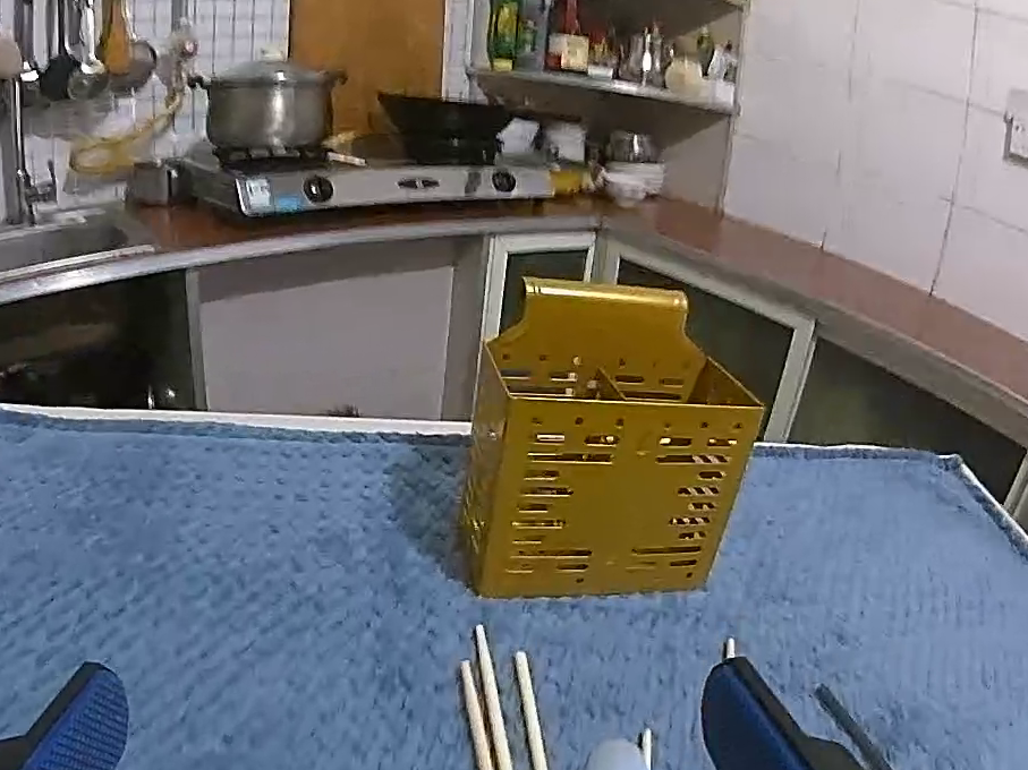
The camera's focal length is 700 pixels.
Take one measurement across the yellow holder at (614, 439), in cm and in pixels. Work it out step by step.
Actual span ≈ 18.2 cm
Edge pixels: (600, 592), (628, 286)
Span in pixels = √((628 - 600)² + (592 - 286)²) = 307 px
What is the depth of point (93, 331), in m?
1.05
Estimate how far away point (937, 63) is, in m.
1.05
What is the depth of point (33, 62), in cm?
107.6
